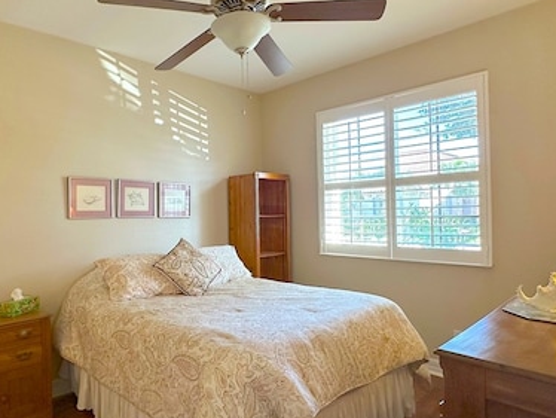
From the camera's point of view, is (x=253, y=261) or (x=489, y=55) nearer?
(x=489, y=55)

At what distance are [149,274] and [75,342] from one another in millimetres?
682

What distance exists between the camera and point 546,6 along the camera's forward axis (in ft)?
9.37

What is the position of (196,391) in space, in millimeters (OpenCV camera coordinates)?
(-378, 825, 1656)

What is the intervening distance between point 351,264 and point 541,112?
6.08ft

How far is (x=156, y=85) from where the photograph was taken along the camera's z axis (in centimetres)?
344

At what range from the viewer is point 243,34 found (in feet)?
6.18

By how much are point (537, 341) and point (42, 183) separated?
3.00m

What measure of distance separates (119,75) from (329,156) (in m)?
2.14

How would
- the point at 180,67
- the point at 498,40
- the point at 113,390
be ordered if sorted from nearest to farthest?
the point at 113,390, the point at 498,40, the point at 180,67

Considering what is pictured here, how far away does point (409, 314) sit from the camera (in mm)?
3425

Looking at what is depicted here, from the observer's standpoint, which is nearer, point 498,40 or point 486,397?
point 486,397

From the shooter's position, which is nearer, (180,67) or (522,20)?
(522,20)

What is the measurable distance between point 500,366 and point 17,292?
2638 millimetres

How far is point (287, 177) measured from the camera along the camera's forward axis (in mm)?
4252

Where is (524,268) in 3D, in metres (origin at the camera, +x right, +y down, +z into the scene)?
(1.70, 0.42, 2.95)

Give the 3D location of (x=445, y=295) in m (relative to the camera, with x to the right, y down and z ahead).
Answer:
(1.31, 0.70, 3.27)

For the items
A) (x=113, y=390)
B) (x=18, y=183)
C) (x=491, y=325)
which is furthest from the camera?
(x=18, y=183)

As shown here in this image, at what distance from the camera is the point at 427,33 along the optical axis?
3.24m

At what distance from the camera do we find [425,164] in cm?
334

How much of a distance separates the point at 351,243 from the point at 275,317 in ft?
6.14

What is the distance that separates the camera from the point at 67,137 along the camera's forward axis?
2.79m

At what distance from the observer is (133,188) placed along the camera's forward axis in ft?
10.5
